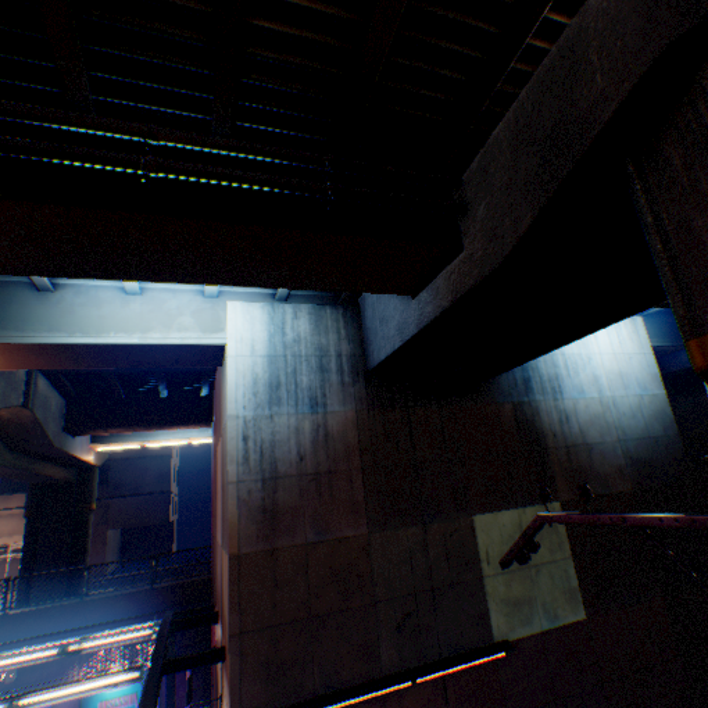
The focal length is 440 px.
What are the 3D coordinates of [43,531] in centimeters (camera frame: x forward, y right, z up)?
(2658, -1726, -982)

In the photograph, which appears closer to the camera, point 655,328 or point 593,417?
point 593,417

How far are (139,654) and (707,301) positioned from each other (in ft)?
74.0

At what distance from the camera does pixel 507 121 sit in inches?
255

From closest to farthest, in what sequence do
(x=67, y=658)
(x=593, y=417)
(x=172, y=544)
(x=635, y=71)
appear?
(x=635, y=71), (x=593, y=417), (x=67, y=658), (x=172, y=544)

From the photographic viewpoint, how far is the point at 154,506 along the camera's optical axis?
38.8m

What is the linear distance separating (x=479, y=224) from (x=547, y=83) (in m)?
2.18

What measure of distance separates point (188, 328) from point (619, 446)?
45.0 ft

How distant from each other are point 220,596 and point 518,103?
47.7 feet

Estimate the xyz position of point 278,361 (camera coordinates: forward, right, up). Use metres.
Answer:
(11.65, -1.92, -0.17)

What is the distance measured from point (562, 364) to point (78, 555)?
28.2 meters

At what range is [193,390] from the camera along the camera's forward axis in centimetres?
2169

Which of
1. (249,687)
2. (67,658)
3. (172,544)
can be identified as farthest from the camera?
(172,544)

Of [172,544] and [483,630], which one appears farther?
[172,544]

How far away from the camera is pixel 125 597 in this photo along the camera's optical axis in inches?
757

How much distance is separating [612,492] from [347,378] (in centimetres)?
919

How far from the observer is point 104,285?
10970mm

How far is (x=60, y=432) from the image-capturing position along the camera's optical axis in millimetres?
19159

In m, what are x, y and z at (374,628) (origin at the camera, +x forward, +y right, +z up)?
(10.45, 0.50, -6.24)

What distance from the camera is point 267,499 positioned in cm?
1060

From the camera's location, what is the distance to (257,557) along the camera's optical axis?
33.4 ft

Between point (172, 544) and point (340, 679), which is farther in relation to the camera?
point (172, 544)

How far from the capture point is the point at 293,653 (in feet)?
32.3
